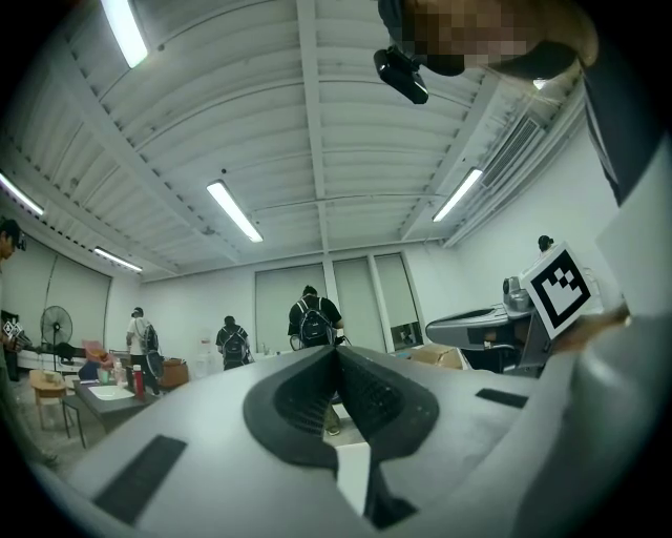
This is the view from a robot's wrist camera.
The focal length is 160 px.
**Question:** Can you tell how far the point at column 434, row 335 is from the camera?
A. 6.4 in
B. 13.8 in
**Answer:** A

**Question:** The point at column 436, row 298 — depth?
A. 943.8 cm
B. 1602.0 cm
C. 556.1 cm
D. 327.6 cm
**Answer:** D

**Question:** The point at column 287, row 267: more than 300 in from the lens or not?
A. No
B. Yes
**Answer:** A

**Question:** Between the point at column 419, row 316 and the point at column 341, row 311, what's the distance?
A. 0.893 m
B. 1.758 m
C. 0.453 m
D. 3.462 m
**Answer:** B

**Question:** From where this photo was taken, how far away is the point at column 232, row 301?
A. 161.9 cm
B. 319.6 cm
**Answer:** B

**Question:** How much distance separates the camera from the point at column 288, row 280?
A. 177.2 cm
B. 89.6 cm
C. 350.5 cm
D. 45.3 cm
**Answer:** C

